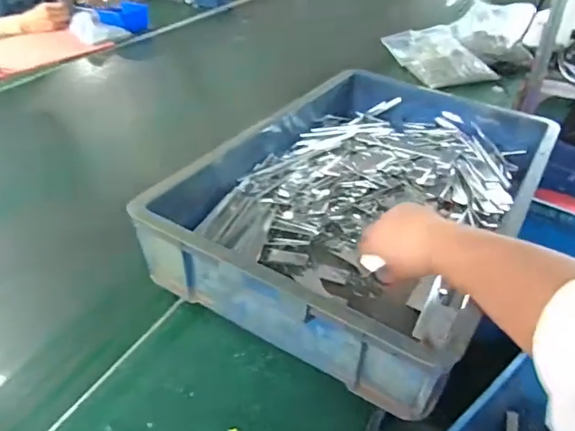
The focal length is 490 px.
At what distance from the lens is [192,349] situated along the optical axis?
58.4cm

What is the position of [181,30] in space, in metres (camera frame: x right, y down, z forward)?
(-0.348, -0.616, 1.665)

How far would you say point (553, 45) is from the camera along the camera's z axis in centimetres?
135.7

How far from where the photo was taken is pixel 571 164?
1.468 m

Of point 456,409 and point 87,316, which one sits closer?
point 87,316

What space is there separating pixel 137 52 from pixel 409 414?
1404 millimetres

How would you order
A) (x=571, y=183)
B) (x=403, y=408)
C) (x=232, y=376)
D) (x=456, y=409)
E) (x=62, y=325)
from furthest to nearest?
(x=571, y=183) > (x=456, y=409) > (x=62, y=325) > (x=232, y=376) > (x=403, y=408)

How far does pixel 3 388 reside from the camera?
0.614m

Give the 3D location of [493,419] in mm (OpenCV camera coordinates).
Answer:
(502, 496, 1158)

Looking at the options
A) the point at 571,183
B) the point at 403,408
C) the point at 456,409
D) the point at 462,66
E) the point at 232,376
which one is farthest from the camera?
the point at 571,183

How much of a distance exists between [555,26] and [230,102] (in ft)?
3.902

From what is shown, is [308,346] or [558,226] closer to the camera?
[308,346]

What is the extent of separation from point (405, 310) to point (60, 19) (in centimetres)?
148.9

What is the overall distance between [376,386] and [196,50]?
1496 millimetres

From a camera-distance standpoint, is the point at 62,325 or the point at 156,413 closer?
the point at 156,413

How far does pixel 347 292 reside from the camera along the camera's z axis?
0.672 meters

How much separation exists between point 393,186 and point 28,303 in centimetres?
57.2

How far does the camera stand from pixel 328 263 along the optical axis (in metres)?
0.720

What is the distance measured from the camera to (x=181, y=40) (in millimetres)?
1665

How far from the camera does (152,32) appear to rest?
1.603 meters

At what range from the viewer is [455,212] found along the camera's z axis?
75.8cm

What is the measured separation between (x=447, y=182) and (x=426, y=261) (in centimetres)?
32.1

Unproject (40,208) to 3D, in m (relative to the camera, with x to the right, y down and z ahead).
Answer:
(-0.460, -0.014, 0.958)
